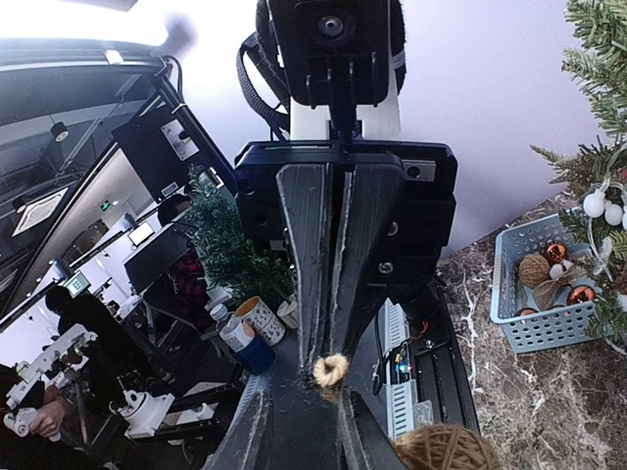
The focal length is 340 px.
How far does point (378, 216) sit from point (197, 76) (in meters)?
0.713

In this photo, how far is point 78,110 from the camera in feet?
10.078

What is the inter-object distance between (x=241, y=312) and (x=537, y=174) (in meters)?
0.795

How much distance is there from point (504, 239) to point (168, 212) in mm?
784

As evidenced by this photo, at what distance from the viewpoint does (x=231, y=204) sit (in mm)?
778

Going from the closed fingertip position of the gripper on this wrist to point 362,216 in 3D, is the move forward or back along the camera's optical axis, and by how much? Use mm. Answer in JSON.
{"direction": "forward", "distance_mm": 20}

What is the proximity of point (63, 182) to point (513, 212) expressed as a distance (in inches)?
197.19

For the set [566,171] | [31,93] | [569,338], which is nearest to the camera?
[566,171]

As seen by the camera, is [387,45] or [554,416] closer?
[387,45]

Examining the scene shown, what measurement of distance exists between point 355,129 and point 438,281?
58.5 cm

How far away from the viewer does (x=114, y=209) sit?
468.0 cm

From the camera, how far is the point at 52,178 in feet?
11.925

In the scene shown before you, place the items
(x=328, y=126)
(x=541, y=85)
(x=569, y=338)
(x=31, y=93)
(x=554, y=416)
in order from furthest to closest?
(x=31, y=93) → (x=541, y=85) → (x=569, y=338) → (x=554, y=416) → (x=328, y=126)

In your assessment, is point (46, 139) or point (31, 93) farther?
point (46, 139)

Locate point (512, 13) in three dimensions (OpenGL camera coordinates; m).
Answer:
(0.443, 0.473, -0.509)

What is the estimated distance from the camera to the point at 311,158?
0.445 feet

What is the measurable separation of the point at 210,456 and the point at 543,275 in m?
0.716

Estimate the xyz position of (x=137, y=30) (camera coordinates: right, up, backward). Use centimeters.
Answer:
(-31.8, 39.0, -50.2)

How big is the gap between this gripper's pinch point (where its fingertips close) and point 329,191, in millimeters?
74

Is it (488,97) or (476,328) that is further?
(488,97)

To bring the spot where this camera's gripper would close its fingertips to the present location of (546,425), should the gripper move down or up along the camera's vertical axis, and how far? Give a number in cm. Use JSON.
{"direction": "down", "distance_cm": 16.8}

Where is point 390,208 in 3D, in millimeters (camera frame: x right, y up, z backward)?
(30, 10, -115)

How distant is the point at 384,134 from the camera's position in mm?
147

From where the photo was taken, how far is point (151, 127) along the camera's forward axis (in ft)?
2.547

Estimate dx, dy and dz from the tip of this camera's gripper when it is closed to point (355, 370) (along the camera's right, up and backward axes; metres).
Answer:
(0.092, -0.196, -0.486)

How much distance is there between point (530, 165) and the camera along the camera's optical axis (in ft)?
2.076

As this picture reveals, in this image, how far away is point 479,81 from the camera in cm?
58.7
